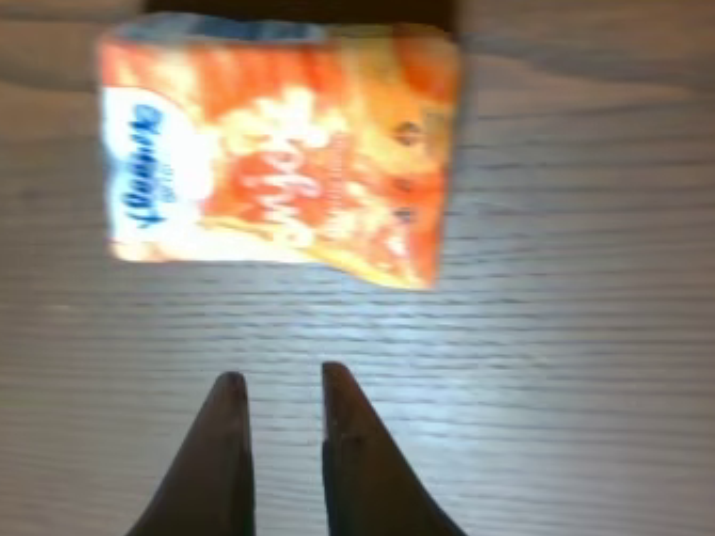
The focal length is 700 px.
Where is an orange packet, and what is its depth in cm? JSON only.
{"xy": [280, 120], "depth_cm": 13.2}
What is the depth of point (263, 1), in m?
0.16
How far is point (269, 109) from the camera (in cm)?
13.2
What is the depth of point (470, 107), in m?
0.16
